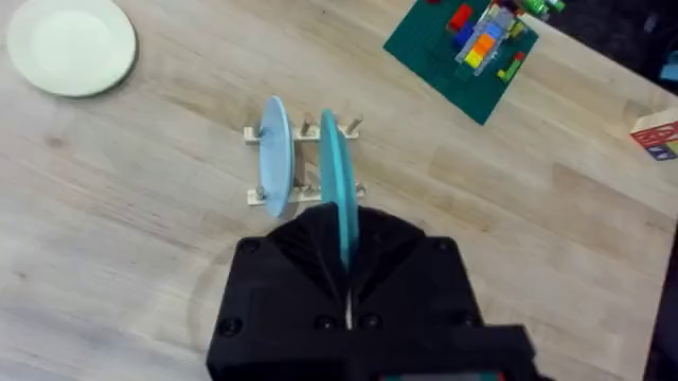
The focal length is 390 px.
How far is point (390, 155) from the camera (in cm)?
46.1
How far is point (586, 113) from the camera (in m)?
0.531
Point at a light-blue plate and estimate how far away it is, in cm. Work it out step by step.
Position in the image: (277, 144)
Edge pixels: (277, 96), (277, 216)
Apparent size = 216 − 96 = 120 px
Real size ≈ 10.7 cm
Distance from the camera = focal length × real size / apparent size = 390 × 10.7 / 120 = 34.8 cm
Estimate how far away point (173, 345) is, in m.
0.387
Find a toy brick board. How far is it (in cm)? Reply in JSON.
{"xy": [420, 41], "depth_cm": 48.3}
